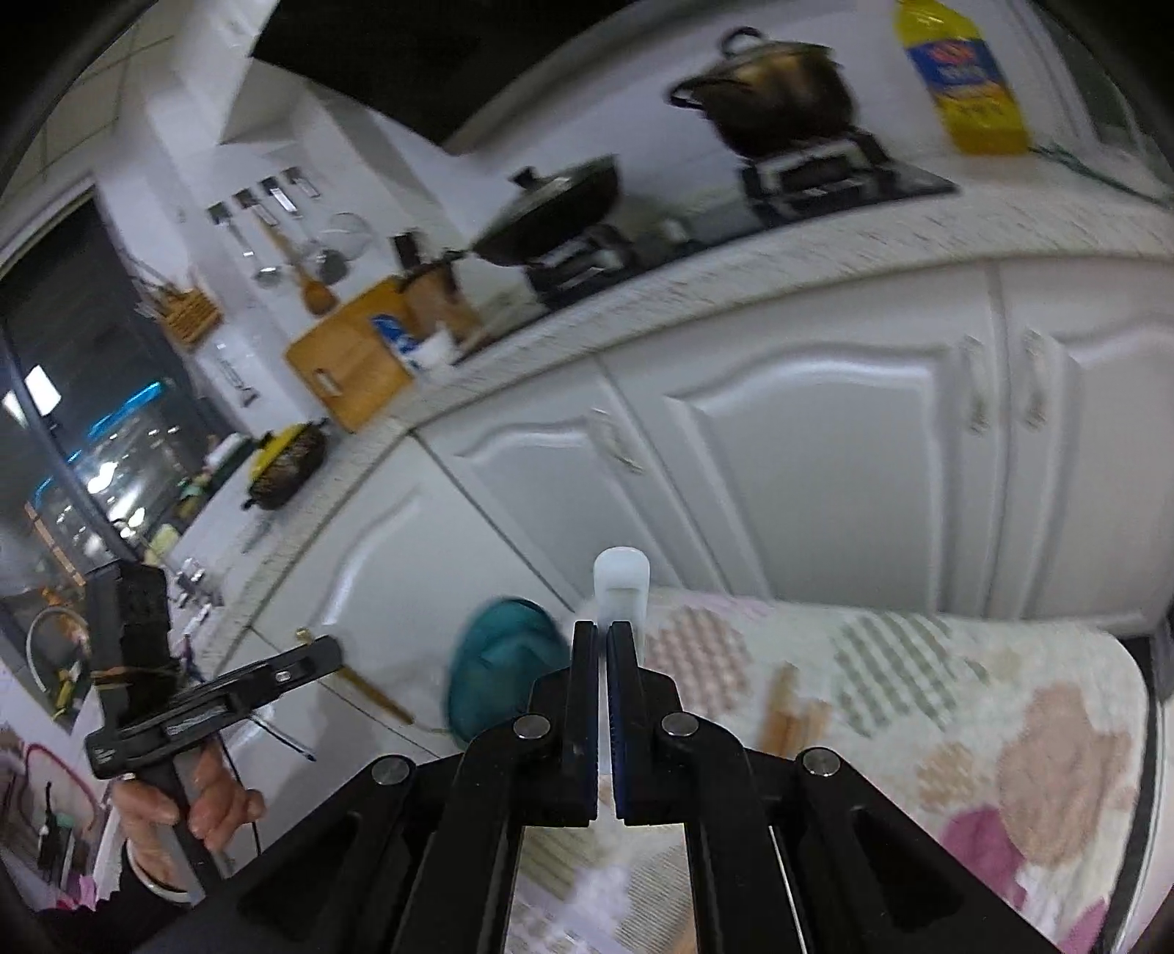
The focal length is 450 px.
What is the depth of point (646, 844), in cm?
27.9
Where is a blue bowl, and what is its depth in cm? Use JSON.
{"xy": [507, 672], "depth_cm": 37.0}
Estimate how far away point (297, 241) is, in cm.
81.2
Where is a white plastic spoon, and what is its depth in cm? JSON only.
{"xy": [621, 588], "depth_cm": 12.0}
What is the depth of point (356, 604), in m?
0.706
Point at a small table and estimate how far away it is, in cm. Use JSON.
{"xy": [954, 698], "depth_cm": 22.6}
